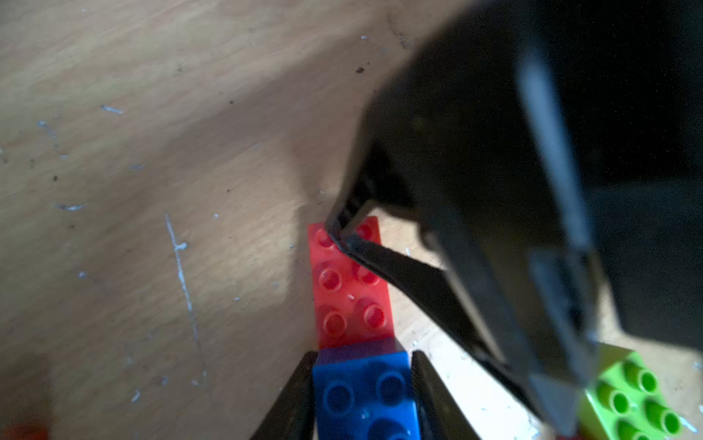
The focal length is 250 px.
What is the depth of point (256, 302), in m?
0.116
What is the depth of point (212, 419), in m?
0.105
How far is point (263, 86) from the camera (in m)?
0.138
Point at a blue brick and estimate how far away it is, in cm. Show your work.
Location: (364, 404)
Opposite edges: (315, 407), (412, 395)
Apparent size = sqrt((412 - 315)**2 + (407 - 395)**2) = 98 px
Real size ~ 3.1 cm
Distance from the camera = focal length * real size / apparent size = 250 * 3.1 / 98 = 7.9 cm
